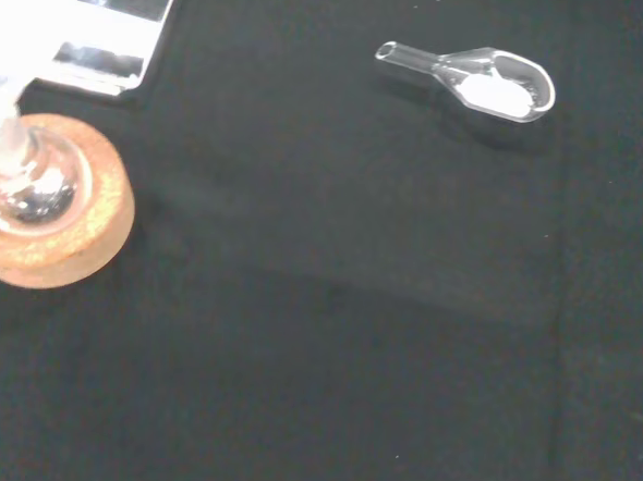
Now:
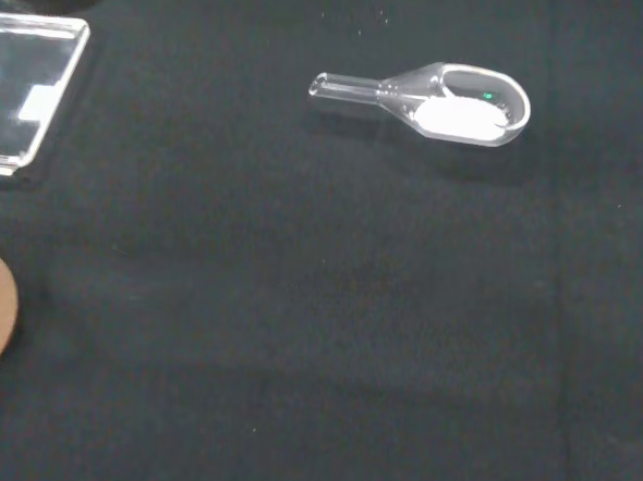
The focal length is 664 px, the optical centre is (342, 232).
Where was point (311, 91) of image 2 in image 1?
[378, 56]
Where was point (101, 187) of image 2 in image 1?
[198, 115]
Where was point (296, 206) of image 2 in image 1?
[361, 152]
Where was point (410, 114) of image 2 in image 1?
[456, 86]
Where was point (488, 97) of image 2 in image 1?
[522, 81]
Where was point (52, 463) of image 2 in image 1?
[170, 333]
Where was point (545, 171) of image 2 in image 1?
[558, 148]
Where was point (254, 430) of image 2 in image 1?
[327, 323]
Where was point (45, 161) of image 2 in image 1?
[149, 86]
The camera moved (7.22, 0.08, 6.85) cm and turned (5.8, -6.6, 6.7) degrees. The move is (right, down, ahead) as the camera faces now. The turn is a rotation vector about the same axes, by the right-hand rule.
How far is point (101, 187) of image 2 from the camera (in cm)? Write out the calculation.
In image 1: (198, 115)
Lens distortion: small
With the camera's turn undone = (198, 115) rotated by (-5.8, 6.6, -6.7) degrees = (269, 197)
Disparity in x = 269 − 101 = 168 px
Pixels from centre = 269 − 342 = -73 px
Depth = (focal length × move right − pixels from centre × move ahead) ÷ disparity = (664 × 7.22 − (-73) × 6.85) ÷ 168 = (4794.08 − (-500.05)) ÷ 168 = 5294.13 ÷ 168 = 31.5 cm
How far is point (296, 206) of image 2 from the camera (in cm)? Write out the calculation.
In image 1: (361, 152)
Lens distortion: small
With the camera's turn undone = (361, 152) rotated by (-5.8, 6.6, -6.7) degrees = (432, 213)
Disparity in x = 432 − 296 = 136 px
Pixels from centre = 432 − 342 = 90 px
Depth = (focal length × move right − pixels from centre × move ahead) ÷ disparity = (664 × 7.22 − 90 × 6.85) ÷ 136 = (4794.08 − 616.5) ÷ 136 = 4177.58 ÷ 136 = 30.7 cm
